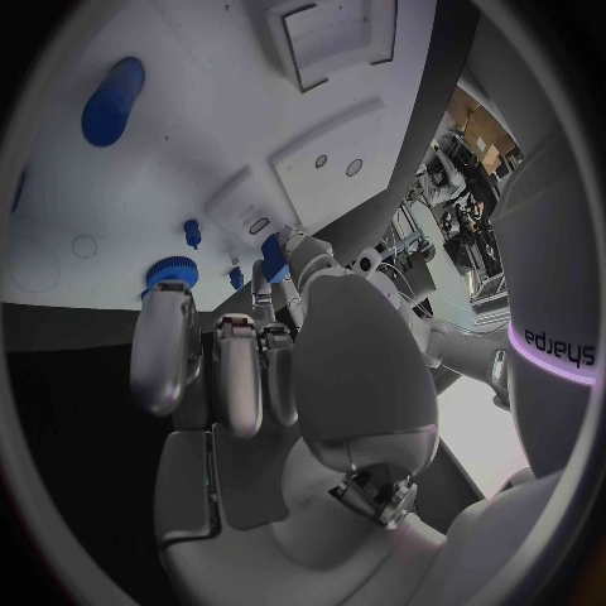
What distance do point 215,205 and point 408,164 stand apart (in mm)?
295

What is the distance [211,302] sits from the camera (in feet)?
0.97

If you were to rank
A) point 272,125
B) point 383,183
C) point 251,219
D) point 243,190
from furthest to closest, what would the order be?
1. point 383,183
2. point 251,219
3. point 243,190
4. point 272,125

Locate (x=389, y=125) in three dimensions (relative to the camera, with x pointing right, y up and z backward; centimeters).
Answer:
(9.3, 14.6, -12.4)

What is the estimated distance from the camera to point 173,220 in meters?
0.12

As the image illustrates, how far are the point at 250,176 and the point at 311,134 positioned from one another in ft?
0.19

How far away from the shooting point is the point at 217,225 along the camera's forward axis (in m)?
0.15

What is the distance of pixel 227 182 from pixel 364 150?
0.14m

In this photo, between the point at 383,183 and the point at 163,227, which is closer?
the point at 163,227

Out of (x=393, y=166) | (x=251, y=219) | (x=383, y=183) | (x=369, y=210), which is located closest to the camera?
(x=251, y=219)

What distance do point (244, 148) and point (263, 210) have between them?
6.2cm

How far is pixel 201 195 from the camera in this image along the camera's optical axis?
0.374ft

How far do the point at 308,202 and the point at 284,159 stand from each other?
0.07m

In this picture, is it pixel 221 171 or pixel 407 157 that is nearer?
pixel 221 171

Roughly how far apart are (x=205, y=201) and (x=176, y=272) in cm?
7.3

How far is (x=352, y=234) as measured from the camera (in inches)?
15.24

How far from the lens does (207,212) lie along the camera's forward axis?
0.13m

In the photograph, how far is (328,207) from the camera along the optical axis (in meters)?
0.22

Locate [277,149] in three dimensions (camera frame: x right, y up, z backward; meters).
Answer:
(-0.018, 0.099, -0.116)

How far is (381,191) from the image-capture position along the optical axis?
264mm

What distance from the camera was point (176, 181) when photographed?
90 mm

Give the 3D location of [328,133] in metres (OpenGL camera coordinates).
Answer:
(0.025, 0.112, -0.112)

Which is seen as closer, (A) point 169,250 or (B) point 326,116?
(B) point 326,116
